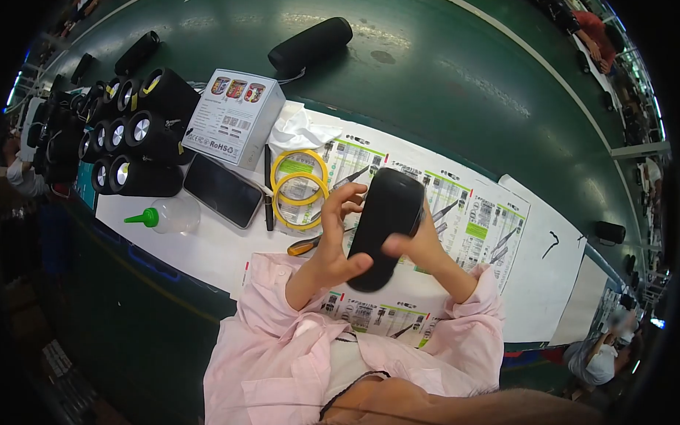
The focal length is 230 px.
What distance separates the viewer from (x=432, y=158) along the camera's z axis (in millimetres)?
368

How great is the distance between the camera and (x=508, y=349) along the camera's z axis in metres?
0.396

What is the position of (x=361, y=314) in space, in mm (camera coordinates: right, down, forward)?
(40, 187, 383)

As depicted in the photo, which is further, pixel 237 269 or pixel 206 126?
pixel 237 269

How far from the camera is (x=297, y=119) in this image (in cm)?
35.0

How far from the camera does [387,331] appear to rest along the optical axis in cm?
38.4

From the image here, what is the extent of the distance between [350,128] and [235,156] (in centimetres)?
19.2

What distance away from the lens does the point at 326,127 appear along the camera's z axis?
0.359 metres

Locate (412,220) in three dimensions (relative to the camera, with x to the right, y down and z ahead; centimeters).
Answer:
(8.1, 0.9, 24.5)

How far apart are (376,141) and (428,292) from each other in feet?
0.961

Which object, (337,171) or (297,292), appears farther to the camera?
(337,171)

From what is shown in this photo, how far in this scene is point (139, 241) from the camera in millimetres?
347

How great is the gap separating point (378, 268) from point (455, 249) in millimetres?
200

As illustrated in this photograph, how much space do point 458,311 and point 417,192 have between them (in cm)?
24.3

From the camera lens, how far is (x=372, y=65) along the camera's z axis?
0.371m

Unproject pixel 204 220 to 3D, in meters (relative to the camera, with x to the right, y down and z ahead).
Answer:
(-0.251, 0.015, 0.364)

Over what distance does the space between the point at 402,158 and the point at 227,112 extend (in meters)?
0.293

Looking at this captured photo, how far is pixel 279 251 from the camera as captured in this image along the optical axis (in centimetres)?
36.7

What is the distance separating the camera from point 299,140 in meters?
0.348

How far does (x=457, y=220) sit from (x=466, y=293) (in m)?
0.137
